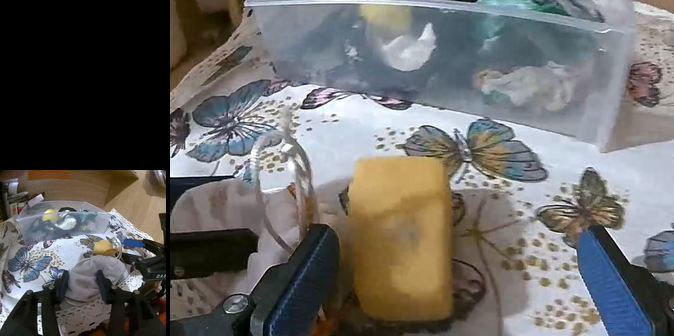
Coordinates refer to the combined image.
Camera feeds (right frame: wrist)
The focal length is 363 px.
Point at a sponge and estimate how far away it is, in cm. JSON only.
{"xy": [402, 242], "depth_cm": 11.8}
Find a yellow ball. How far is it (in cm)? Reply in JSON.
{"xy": [386, 12], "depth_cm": 18.8}
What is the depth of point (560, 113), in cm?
19.2
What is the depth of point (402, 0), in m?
0.18
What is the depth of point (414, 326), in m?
0.12
